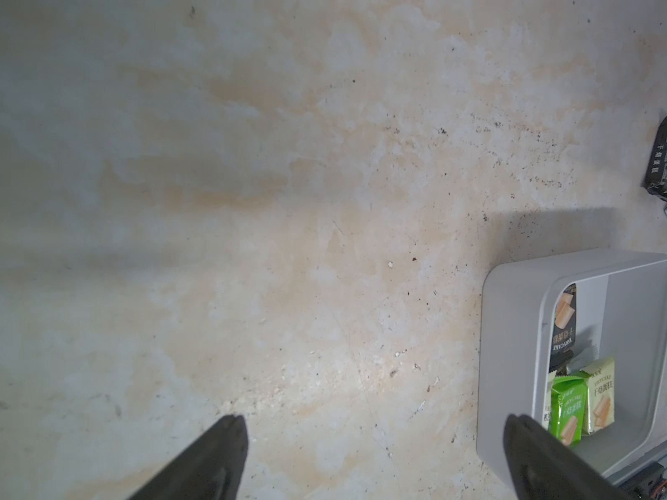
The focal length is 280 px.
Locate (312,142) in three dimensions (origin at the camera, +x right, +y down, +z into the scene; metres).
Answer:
(-0.011, -0.058, 0.165)

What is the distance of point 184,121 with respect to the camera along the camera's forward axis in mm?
145

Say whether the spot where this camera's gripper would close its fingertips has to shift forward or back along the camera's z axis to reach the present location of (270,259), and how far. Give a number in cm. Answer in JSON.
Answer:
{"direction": "forward", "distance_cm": 7.3}

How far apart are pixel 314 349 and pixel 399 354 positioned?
0.066 m

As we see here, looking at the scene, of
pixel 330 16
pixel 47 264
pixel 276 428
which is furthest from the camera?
pixel 276 428

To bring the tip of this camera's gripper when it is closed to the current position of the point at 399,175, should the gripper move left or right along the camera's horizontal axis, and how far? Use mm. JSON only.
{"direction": "right", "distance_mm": 35}

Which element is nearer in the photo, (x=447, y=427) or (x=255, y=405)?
(x=255, y=405)

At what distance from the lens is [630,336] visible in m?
0.257

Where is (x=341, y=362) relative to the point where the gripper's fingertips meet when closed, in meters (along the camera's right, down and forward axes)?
(-0.004, 0.019, 0.096)

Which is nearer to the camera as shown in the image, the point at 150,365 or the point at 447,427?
the point at 150,365

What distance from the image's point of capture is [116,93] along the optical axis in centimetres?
13.6

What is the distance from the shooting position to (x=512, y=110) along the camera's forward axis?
0.681 ft

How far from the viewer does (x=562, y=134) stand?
229 millimetres

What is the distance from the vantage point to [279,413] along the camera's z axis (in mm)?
181

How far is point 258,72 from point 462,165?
5.68 inches

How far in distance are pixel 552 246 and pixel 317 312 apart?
23.0 centimetres

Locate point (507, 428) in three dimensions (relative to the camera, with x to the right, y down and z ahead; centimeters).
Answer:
(5.6, 5.4, 8.4)

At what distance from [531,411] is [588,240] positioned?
183 millimetres

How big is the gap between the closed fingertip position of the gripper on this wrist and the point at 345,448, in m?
0.135

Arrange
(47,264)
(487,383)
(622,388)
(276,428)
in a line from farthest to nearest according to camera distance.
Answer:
(622,388), (487,383), (276,428), (47,264)

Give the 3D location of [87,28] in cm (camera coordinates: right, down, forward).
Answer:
(-10.2, -8.7, 13.1)

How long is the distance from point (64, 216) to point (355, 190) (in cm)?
14.0

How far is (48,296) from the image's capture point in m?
0.139

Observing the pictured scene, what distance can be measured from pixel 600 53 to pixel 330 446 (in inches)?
15.09

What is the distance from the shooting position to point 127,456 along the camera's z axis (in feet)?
0.516

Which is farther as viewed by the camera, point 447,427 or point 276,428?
point 447,427

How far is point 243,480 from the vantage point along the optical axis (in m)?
0.179
